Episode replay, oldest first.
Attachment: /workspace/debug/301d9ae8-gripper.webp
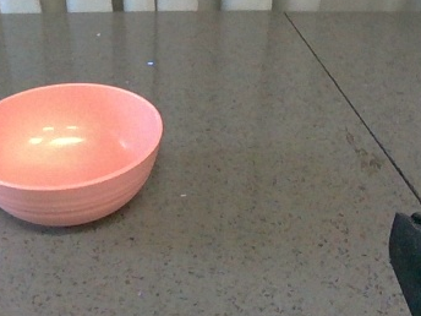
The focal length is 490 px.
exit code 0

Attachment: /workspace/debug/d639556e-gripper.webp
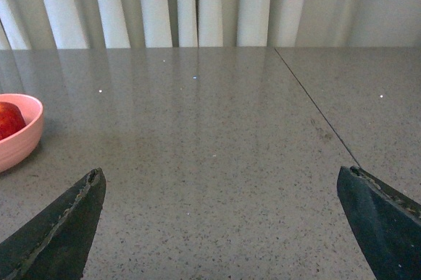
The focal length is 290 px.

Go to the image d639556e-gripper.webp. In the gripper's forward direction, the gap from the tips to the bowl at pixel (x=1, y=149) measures one hundred fifty-seven millimetres.
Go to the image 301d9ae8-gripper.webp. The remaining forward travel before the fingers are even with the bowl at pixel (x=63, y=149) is two hundred forty-nine millimetres.
